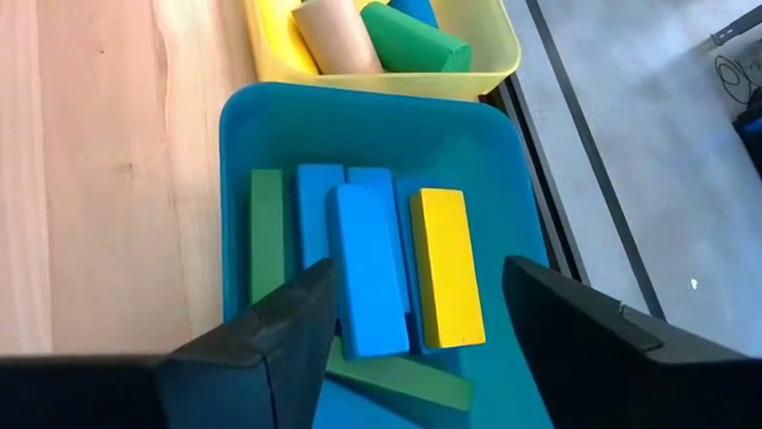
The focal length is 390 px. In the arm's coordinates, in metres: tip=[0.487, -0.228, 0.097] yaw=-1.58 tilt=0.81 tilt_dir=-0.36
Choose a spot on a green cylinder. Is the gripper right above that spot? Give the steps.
Green cylinder: pixel (414, 38)
Spot straight below the gripper: (352, 309)
Offset right in the image ≈ 0.019 m
Offset up in the image ≈ 0.129 m
Image right, in the arm's axes = (cos(yaw), sin(yaw)) = (cos(-1.58), sin(-1.58)) = (-0.009, -1.000)
Image up, in the arm's axes = (-sin(yaw), cos(yaw)) = (1.000, -0.009)
Move = offset right × image right + offset up × image up = 0.019 × (-0.009, -1.000) + 0.129 × (1.000, -0.009) = (0.129, -0.020) m
Target = tip + move = (0.487, -0.228) + (0.129, -0.020) = (0.616, -0.248) m
Length of the move = √(0.129² + (-0.020)²) = 0.131 m
Lined up (within 0.02 m)? 0.131 ≥ 0.02, so no
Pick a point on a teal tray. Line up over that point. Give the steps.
Teal tray: pixel (249, 131)
Spot straight below the gripper: (352, 309)
Offset right in the image ≈ -0.051 m
Offset up in the image ≈ 0.061 m
Image right, in the arm's axes = (cos(yaw), sin(yaw)) = (cos(-1.58), sin(-1.58)) = (-0.009, -1.000)
Image up, in the arm's axes = (-sin(yaw), cos(yaw)) = (1.000, -0.009)
Move = offset right × image right + offset up × image up = -0.051 × (-0.009, -1.000) + 0.061 × (1.000, -0.009) = (0.061, 0.050) m
Target = tip + move = (0.487, -0.228) + (0.061, 0.050) = (0.548, -0.178) m
Length of the move = √(0.061² + 0.050²) = 0.079 m
Lined up before moving (within 0.02 m)? 0.079 ≥ 0.02, so no
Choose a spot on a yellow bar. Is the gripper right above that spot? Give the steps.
Yellow bar: pixel (444, 265)
Spot straight below the gripper: (352, 309)
Offset right in the image ≈ 0.044 m
Offset up in the image ≈ 0.022 m
Image right, in the arm's axes = (cos(yaw), sin(yaw)) = (cos(-1.58), sin(-1.58)) = (-0.009, -1.000)
Image up, in the arm's axes = (-sin(yaw), cos(yaw)) = (1.000, -0.009)
Move = offset right × image right + offset up × image up = 0.044 × (-0.009, -1.000) + 0.022 × (1.000, -0.009) = (0.022, -0.044) m
Target = tip + move = (0.487, -0.228) + (0.022, -0.044) = (0.509, -0.272) m
Length of the move = √(0.022² + (-0.044)²) = 0.049 m
Lined up (within 0.02 m)? 0.049 ≥ 0.02, so no
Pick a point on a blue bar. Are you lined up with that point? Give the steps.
Blue bar: pixel (366, 268)
Spot straight below the gripper: (352, 309)
Offset right in the image ≈ 0.006 m
Offset up in the image ≈ 0.018 m
Image right, in the arm's axes = (cos(yaw), sin(yaw)) = (cos(-1.58), sin(-1.58)) = (-0.009, -1.000)
Image up, in the arm's axes = (-sin(yaw), cos(yaw)) = (1.000, -0.009)
Move = offset right × image right + offset up × image up = 0.006 × (-0.009, -1.000) + 0.018 × (1.000, -0.009) = (0.018, -0.006) m
Target = tip + move = (0.487, -0.228) + (0.018, -0.006) = (0.505, -0.234) m
Length of the move = √(0.018² + (-0.006)²) = 0.019 m
Lined up (within 0.02 m)? 0.019 < 0.02, so yes
